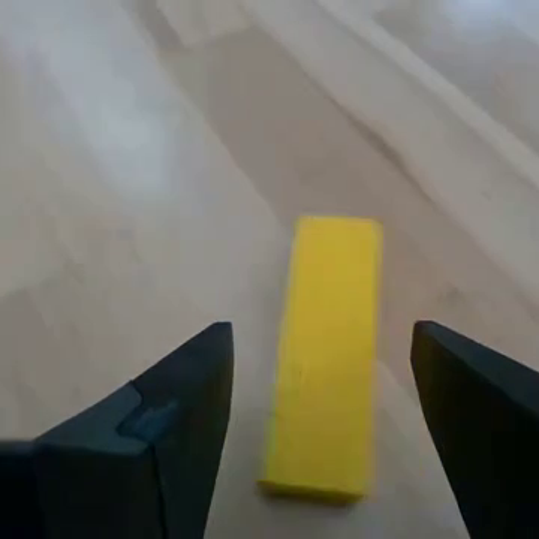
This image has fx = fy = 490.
<question>Say how far the tool tip is from the yellow bar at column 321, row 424. A rough figure will do.</question>
<answer>Around 2 cm</answer>
